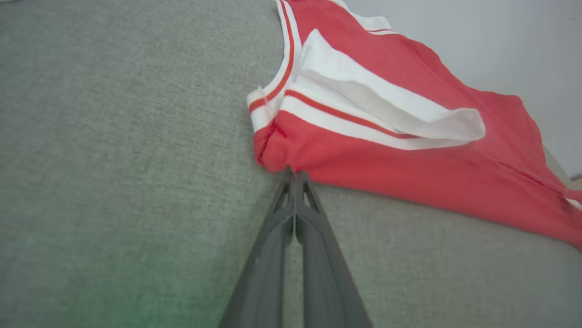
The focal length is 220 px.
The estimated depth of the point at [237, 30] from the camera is 16.2 centimetres.
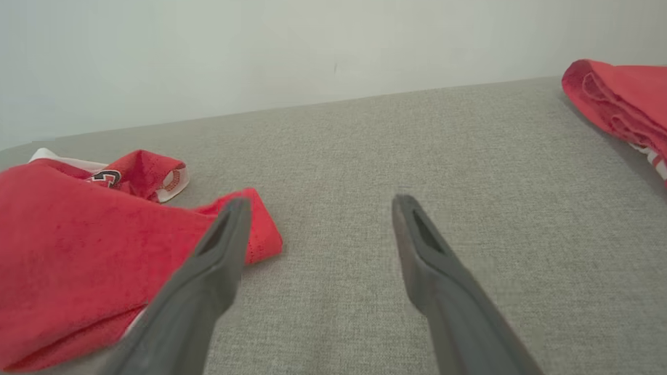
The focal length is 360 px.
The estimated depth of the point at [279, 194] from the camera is 26.9 centimetres.
